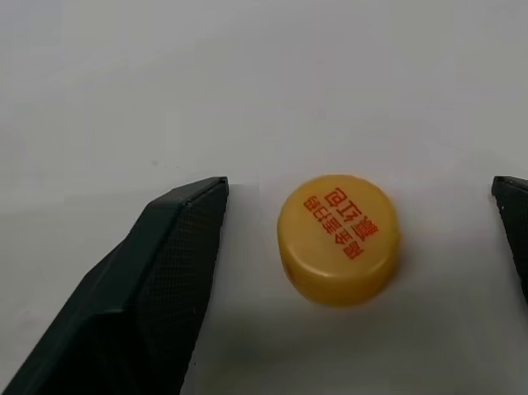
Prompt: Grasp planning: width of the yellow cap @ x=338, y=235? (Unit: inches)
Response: approximately 1.0 inches

